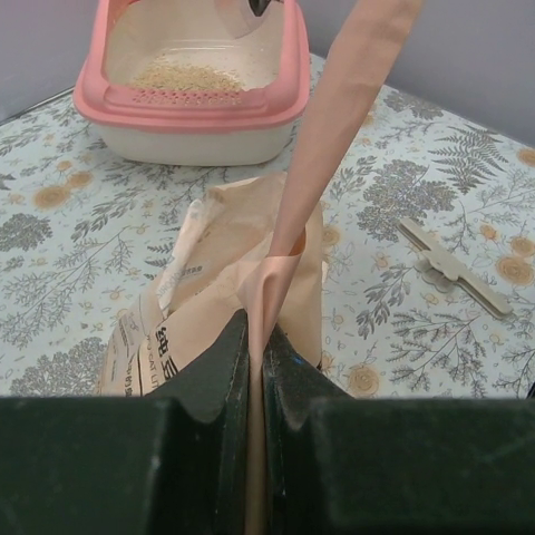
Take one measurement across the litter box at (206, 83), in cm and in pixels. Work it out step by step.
Real size ≈ 27.2 cm
Endpoints: (77, 83), (309, 83)
Size in the image = 309 - 77 = 232 px
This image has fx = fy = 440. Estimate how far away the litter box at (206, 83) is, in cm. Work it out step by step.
Distance from the camera = focal length × real size / size in the image = 440 × 27.2 / 232 = 51.6 cm
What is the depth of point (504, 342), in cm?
40.9
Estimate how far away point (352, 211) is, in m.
0.513
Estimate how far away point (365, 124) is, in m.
0.623
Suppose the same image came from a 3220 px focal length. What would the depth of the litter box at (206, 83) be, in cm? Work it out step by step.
Distance from the camera = focal length × real size / size in the image = 3220 × 27.2 / 232 = 377.5 cm
